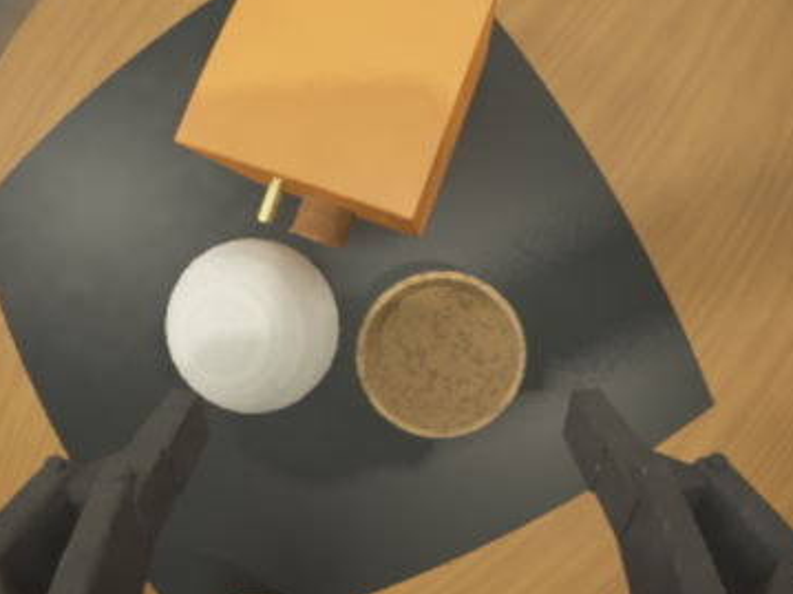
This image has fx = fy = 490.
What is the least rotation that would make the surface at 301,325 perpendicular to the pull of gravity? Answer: 52°
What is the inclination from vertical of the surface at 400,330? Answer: 90°
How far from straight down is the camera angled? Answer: 5°
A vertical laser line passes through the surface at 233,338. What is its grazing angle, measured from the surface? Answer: 80°
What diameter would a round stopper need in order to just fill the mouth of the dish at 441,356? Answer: 5 cm
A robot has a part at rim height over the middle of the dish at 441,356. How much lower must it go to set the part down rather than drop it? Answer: 2 cm
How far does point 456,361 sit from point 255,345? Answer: 8 cm
